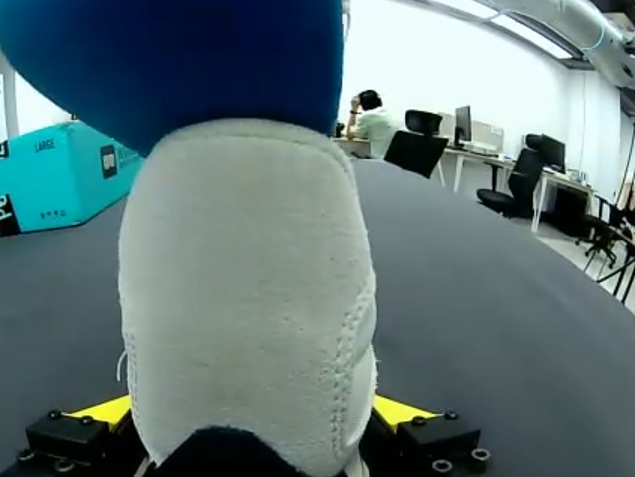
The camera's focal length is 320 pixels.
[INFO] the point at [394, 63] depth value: 3.004 metres.
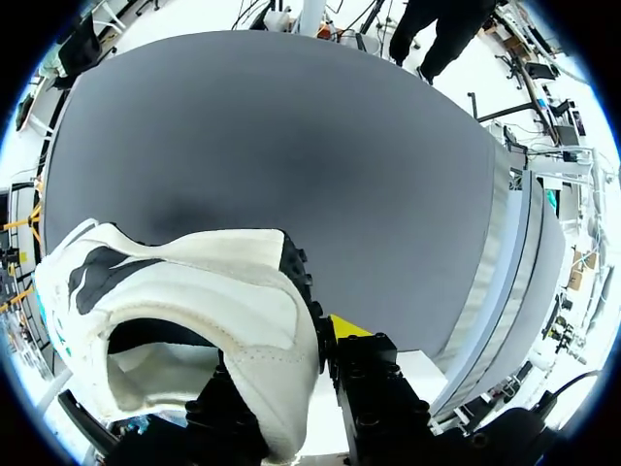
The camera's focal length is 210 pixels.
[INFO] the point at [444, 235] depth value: 0.396 metres.
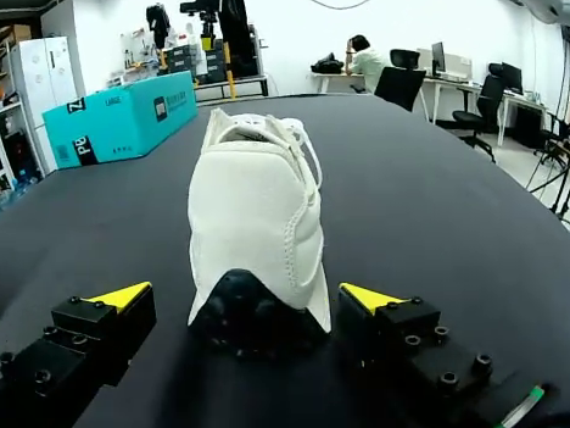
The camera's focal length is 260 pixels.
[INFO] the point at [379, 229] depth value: 0.240 metres.
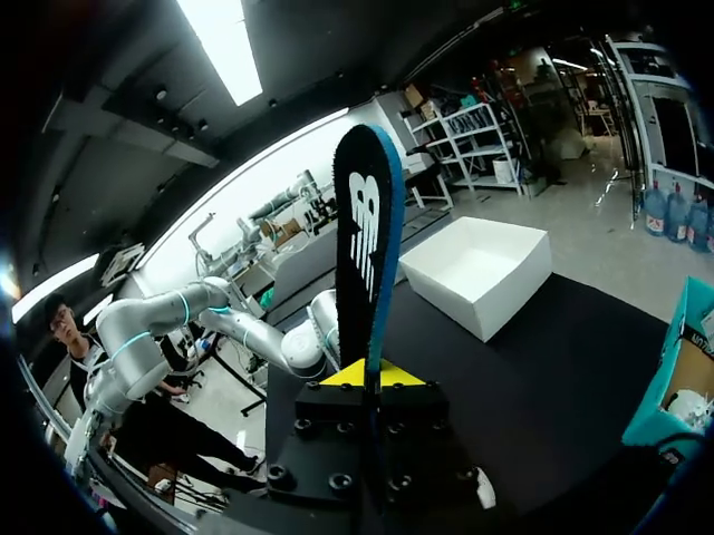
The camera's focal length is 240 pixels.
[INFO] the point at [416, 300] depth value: 0.783 metres.
